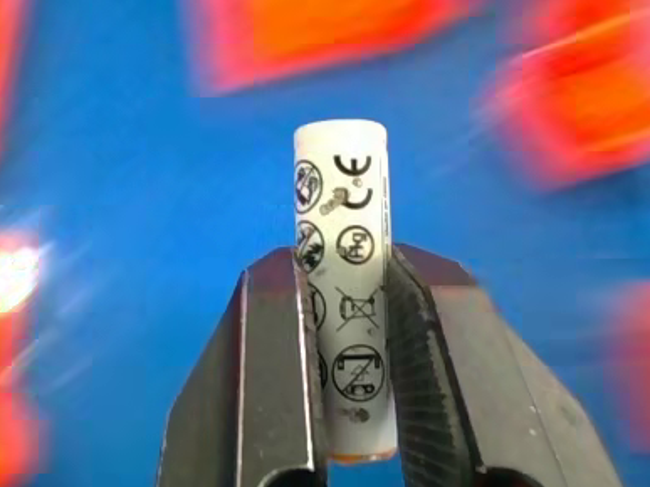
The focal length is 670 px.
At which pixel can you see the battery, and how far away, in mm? <341, 281>, 92 mm
